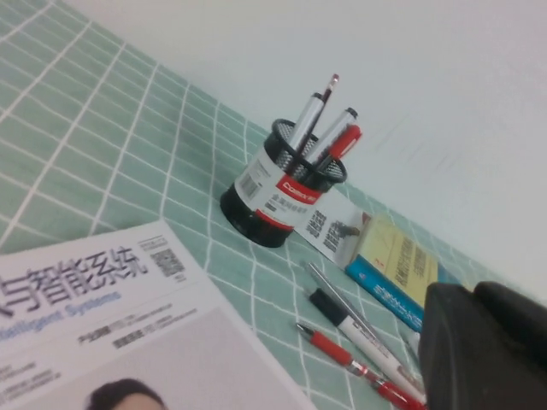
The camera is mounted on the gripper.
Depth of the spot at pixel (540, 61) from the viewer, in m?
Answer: The camera is 0.71 m from the spot at pixel (540, 61).
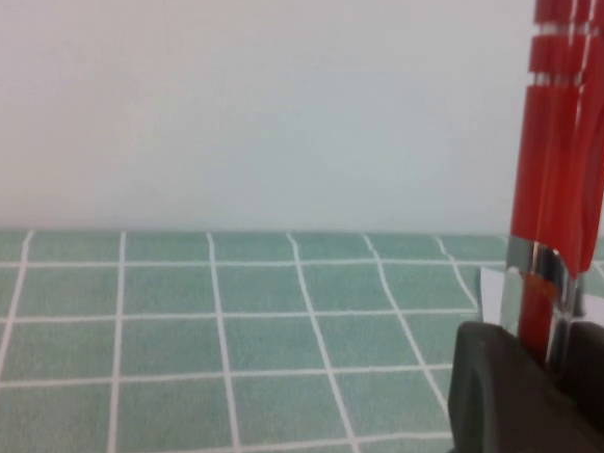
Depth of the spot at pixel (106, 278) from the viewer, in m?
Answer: The camera is 0.33 m from the spot at pixel (106, 278).
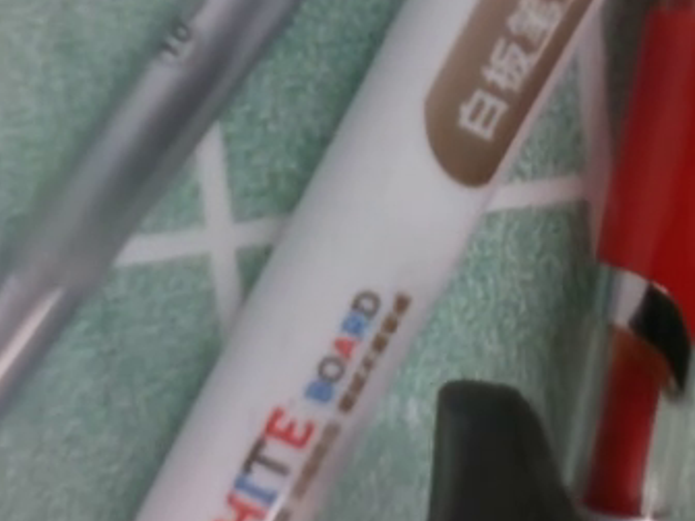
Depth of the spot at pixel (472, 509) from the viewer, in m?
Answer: The camera is 0.09 m from the spot at pixel (472, 509).
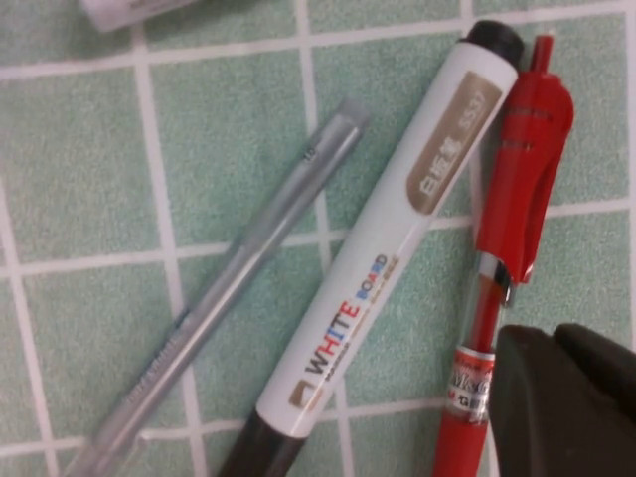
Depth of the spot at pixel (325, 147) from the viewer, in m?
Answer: The camera is 0.15 m from the spot at pixel (325, 147).
